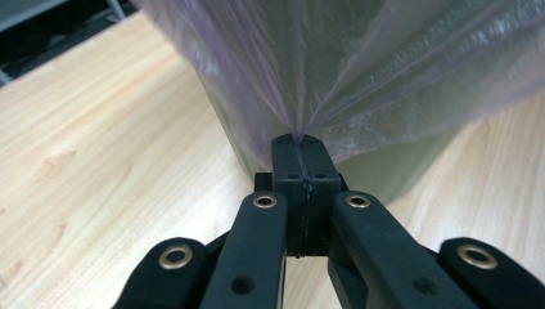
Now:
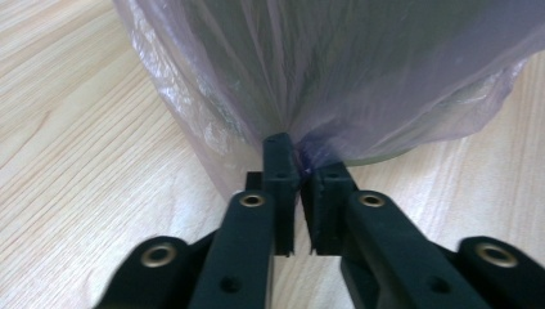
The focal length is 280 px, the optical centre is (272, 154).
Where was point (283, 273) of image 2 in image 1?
[291, 285]
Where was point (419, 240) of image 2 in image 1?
on the gripper
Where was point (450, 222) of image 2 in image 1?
hidden
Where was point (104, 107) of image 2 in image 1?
[168, 161]
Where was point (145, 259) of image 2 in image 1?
on the gripper
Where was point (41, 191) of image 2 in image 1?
[129, 222]
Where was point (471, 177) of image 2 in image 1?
[437, 218]
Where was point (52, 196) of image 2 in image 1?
[135, 226]
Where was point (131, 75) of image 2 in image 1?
[186, 137]
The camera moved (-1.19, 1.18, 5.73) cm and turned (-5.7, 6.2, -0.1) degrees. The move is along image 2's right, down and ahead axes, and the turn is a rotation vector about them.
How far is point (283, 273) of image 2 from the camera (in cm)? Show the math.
In image 1: (291, 285)
Lens distortion: small
With the camera's turn undone = (291, 285) rotated by (5.7, -6.2, 0.1) degrees = (260, 252)
Disparity in x = 260 - 283 = -23 px
Pixels from centre = 260 - 272 = -12 px
Depth = (focal length * move right - pixels from centre * move ahead) / disparity = (280 * (-1.19) - (-12) * 5.73) / (-23) = (-333.2 - (-68.76)) / (-23) = -264.44 / (-23) = 11.5 cm
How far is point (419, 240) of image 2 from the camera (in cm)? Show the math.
In image 1: it moves with the camera, so can't triangulate
Estimated depth ~ 5.9 cm
